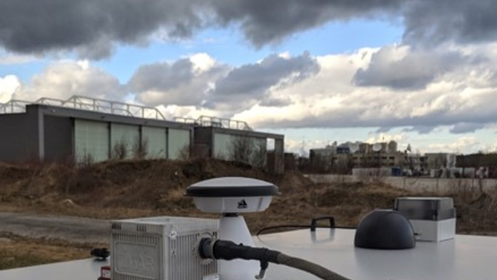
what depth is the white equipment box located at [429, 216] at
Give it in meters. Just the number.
2.07
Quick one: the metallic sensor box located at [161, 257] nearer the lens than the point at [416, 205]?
Yes
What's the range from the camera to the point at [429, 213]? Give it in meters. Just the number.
2.07
